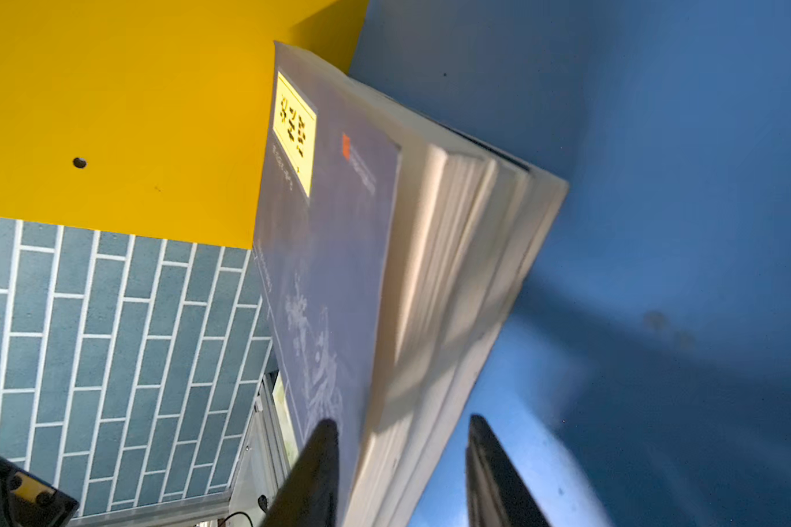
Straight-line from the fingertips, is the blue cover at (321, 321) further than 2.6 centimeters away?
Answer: yes
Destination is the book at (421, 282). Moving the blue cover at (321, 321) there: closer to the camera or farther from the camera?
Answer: closer
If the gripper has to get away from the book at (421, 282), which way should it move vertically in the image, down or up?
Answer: down
